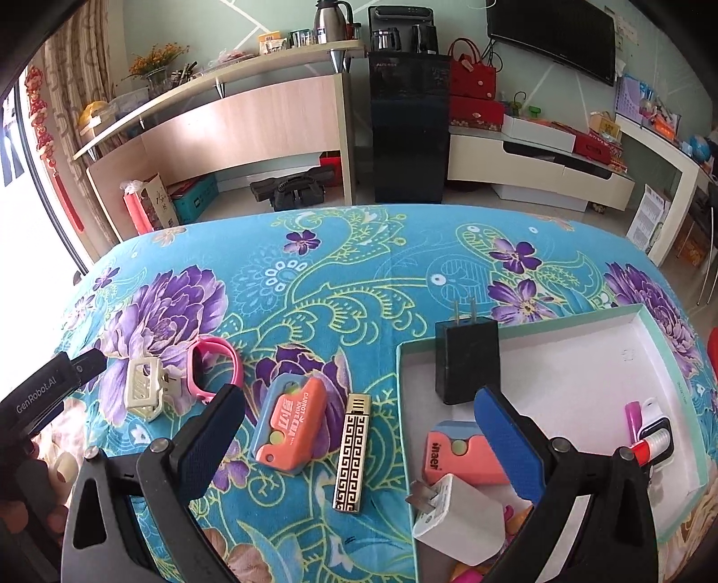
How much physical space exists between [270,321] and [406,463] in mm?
167

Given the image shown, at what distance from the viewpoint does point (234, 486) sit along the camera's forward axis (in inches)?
5.77

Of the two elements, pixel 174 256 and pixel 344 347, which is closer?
pixel 344 347

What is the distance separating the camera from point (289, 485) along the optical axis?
15.2 cm

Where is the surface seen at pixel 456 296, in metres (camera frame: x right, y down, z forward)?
(0.092, -0.011, 0.244)

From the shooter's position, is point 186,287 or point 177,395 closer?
point 177,395

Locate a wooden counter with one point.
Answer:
[252, 122]

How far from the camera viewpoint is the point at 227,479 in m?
0.150

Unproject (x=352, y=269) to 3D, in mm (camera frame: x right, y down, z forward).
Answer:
(-6, -39, 274)

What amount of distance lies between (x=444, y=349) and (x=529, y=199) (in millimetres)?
1486

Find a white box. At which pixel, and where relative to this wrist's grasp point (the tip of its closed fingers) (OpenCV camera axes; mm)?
(584,359), offset (203, 10, 54)

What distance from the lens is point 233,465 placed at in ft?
0.519

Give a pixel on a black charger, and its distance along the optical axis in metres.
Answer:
[467, 362], 0.159 metres

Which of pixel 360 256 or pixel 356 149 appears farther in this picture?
pixel 356 149

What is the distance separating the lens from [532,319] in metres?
0.221

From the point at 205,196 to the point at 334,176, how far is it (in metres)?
0.814

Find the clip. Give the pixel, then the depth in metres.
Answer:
(142, 389), 0.175 metres

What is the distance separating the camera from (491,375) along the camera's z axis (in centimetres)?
15.9

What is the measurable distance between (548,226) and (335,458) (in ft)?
1.242

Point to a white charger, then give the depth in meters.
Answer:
(458, 521), 0.094 meters

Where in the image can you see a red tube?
[654, 445]

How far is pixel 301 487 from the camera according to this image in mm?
150

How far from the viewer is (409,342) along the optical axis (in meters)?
0.184
